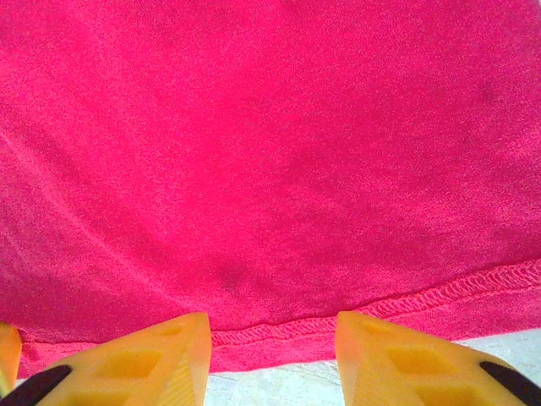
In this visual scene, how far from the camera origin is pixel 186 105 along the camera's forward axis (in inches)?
4.95

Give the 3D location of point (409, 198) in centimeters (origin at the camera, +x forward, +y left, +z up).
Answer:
(10.9, -4.7, 0.2)

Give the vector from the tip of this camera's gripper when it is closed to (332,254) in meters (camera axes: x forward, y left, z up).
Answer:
(0.030, -0.023, 0.017)

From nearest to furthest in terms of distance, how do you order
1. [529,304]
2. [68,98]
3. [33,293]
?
[529,304] → [68,98] → [33,293]

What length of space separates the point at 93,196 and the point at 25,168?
0.04 meters

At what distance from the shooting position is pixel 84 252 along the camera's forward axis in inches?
6.50

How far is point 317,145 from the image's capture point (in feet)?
0.38

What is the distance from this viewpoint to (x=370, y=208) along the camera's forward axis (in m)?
0.11

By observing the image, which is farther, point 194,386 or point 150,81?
point 150,81

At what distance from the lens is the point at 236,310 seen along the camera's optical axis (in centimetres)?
14.4

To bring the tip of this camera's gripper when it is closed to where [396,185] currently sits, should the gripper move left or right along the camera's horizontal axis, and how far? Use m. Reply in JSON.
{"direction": "right", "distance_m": 0.041}

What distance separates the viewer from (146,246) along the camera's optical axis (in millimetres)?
150

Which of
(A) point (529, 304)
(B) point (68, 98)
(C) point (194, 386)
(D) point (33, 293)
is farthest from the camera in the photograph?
(D) point (33, 293)

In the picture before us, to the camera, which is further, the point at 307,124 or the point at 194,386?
the point at 307,124

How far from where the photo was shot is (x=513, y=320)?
108mm

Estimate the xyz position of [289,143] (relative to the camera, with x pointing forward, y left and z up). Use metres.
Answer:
(0.117, -0.008, 0.021)

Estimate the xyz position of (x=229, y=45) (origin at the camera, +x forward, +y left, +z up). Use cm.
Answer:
(11.4, 1.3, 5.5)

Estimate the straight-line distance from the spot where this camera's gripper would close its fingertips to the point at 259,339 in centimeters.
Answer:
5.6

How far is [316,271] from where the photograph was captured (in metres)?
0.13

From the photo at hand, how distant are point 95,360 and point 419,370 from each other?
0.07 meters

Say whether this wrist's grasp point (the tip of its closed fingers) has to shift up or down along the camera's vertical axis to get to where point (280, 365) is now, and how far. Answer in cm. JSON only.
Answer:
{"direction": "down", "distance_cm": 3.6}

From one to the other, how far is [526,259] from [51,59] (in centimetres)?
19.3

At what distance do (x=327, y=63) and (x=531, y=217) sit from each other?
78 mm

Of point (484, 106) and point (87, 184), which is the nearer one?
point (484, 106)

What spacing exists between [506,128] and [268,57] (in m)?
0.08

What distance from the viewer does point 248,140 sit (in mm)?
122
